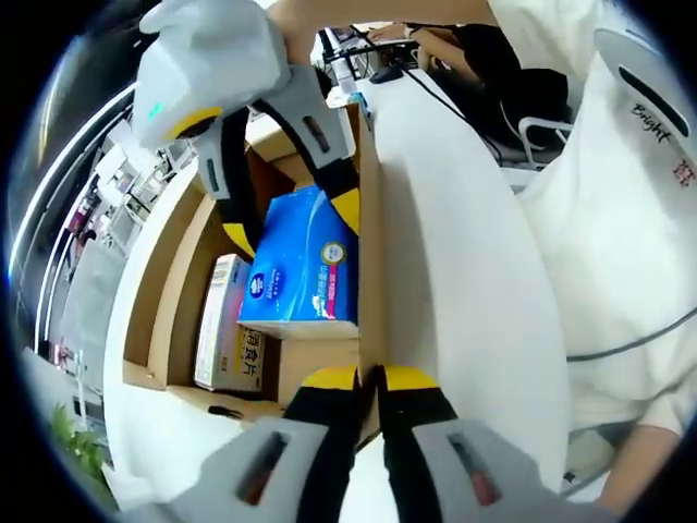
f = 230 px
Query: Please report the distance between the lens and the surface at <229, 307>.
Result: Approximately 16.6 cm
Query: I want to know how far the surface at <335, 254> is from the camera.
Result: Approximately 15.3 cm
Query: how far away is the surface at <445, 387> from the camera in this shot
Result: Approximately 14.8 cm
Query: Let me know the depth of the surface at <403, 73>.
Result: Approximately 49.2 cm
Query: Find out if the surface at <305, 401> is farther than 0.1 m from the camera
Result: Nope
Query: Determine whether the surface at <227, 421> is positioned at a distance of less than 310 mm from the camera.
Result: Yep
